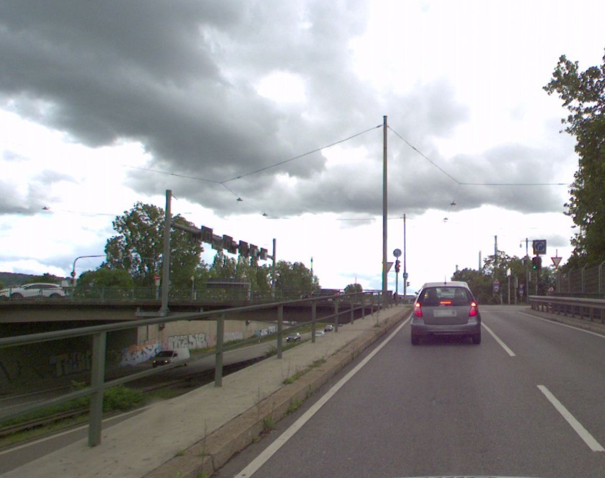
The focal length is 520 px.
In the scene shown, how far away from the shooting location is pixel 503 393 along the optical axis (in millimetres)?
6428

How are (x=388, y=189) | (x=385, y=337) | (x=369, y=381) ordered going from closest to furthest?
(x=369, y=381) < (x=385, y=337) < (x=388, y=189)

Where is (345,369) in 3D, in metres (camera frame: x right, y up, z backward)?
(0.79, -2.25, -9.16)

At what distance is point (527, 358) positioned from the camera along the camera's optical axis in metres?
9.44

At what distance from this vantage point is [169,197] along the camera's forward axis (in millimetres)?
41051

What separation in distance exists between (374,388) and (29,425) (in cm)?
2536

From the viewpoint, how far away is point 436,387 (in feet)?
23.4

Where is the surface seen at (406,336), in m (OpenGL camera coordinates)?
(2.98, -2.73, -14.54)

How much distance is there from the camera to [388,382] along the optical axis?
25.0 ft

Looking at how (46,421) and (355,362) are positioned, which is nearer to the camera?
(355,362)

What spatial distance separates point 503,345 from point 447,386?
5.03m

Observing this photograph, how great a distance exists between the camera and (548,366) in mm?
8339

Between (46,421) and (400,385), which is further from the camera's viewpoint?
(46,421)

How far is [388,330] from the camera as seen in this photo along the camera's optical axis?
15.9 meters

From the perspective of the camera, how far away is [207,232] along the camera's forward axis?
45.8 m

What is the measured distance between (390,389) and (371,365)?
2.38m

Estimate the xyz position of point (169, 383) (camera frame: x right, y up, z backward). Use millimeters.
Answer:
(-8998, -10489, -41601)

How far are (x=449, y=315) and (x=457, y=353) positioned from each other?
1679 millimetres

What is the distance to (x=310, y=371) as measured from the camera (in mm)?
8103

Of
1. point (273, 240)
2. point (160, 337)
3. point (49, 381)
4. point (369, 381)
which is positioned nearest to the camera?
point (369, 381)

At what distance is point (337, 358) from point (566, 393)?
13.9ft

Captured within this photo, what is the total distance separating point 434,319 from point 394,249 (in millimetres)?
23255

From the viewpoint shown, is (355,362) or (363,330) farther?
(363,330)
